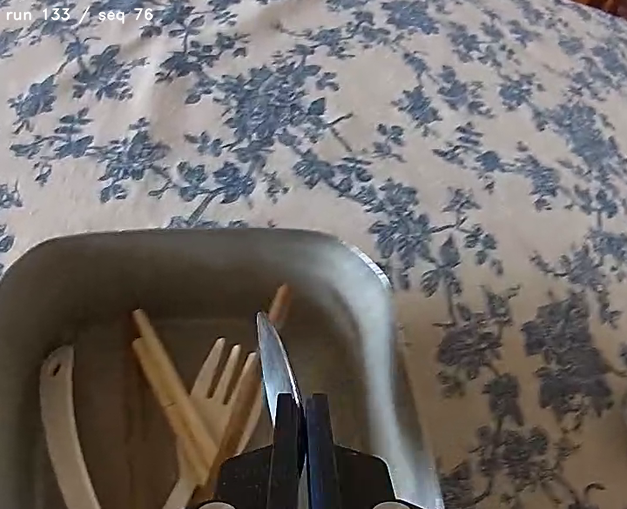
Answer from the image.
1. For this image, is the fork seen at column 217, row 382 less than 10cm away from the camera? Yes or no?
No.
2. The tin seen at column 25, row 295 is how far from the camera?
15.0cm.
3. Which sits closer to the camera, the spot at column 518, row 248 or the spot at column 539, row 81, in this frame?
The spot at column 518, row 248.
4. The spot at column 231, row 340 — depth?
19.6cm.
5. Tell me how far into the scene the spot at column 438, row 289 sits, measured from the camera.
23.9cm.
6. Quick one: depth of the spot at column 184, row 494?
15.8cm.
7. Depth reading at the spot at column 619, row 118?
38.7cm.
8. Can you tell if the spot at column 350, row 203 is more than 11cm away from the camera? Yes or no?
Yes.
